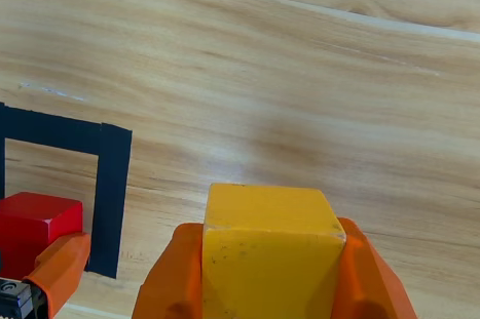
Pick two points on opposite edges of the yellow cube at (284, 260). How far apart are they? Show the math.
Physical size ≈ 4.1 cm
Endpoints: (203, 256), (337, 263)
Apparent size = √((337 - 203)² + (263 - 256)²) = 134 px
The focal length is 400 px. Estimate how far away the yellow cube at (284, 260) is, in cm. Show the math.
Distance = focal length × physical size / apparent size = 400 × 4.1 / 134 = 12.2 cm
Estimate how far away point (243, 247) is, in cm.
12.1
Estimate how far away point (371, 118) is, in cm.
23.1
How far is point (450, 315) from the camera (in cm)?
26.2
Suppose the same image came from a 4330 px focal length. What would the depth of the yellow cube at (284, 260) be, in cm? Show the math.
Distance = focal length × physical size / apparent size = 4330 × 4.1 / 134 = 132.5 cm
